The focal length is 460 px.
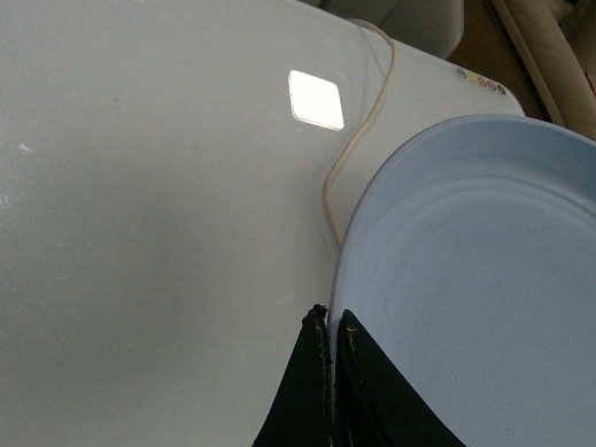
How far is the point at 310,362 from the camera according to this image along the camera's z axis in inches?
3.15

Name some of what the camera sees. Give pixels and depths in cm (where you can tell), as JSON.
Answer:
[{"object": "plate", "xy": [505, 310], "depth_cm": 14.6}, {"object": "white cord", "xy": [356, 137]}]

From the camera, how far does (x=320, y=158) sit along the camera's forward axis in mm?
528

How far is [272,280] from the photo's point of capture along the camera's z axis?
423mm

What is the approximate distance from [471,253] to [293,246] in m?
0.308

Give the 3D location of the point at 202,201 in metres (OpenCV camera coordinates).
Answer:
(-0.089, -0.020, 0.422)

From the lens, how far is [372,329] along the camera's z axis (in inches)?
4.76

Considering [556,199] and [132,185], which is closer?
[556,199]

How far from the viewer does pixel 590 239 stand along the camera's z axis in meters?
0.176

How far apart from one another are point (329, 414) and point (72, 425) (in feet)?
0.947

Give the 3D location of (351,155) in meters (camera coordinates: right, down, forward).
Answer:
(0.065, -0.082, 0.558)

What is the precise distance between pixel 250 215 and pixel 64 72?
218mm

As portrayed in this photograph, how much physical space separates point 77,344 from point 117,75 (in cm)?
26.2

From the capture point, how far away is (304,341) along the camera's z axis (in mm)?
85

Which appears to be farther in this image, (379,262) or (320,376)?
(379,262)

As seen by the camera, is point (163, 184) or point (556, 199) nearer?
point (556, 199)

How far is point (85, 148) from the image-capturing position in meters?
0.386

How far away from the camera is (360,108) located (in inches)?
24.08
